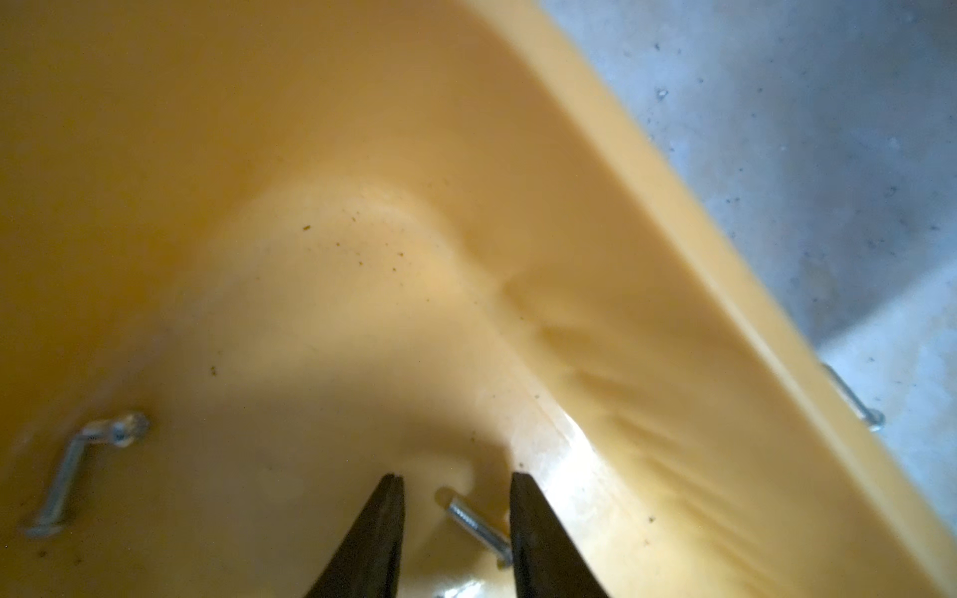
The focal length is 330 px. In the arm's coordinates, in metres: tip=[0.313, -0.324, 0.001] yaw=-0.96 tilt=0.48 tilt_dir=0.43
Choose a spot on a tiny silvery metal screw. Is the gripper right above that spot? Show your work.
Tiny silvery metal screw: at (121, 430)
Going straight down, the gripper lands at: (467, 482)
Offset right in the image ≈ -0.090 m
Offset up in the image ≈ 0.019 m
Image right, in the arm's axes = (cos(yaw), sin(yaw)) = (cos(-0.96), sin(-0.96)) = (0.574, -0.819)
Image up, in the arm's axes = (-sin(yaw), cos(yaw)) = (0.819, 0.574)
Move = offset right * image right + offset up * image up = -0.090 * (0.574, -0.819) + 0.019 * (0.819, 0.574) = (-0.036, 0.085) m
Target = tip + move = (0.313, -0.324) + (-0.036, 0.085) = (0.277, -0.239) m
Length of the move = sqrt((-0.036)^2 + 0.085^2) = 0.092 m
Lined up (within 0.02 m)? 0.092 >= 0.02, so no
